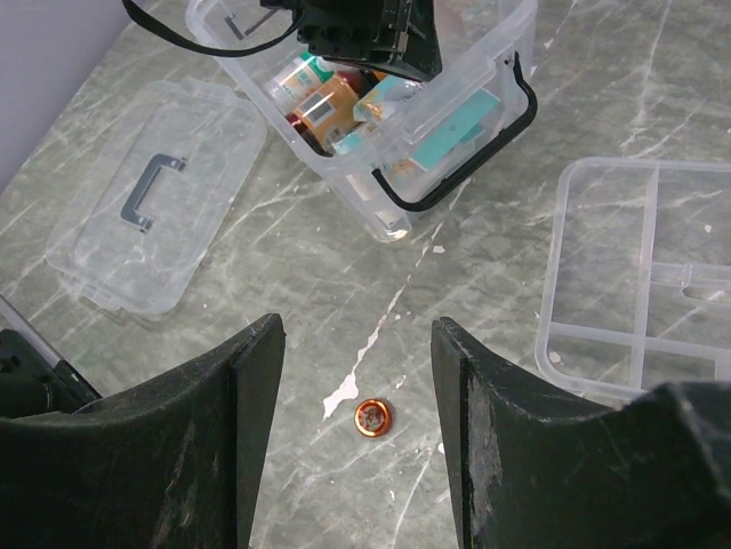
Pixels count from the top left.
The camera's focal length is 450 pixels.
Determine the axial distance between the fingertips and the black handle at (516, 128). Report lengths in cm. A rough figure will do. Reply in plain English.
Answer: 16 centimeters from the fingertips.
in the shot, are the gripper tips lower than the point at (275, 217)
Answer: Yes.
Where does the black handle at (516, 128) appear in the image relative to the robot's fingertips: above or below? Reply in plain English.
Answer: The black handle at (516, 128) appears above the robot's fingertips in the image.
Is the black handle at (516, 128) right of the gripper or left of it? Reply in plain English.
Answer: Looks like right.
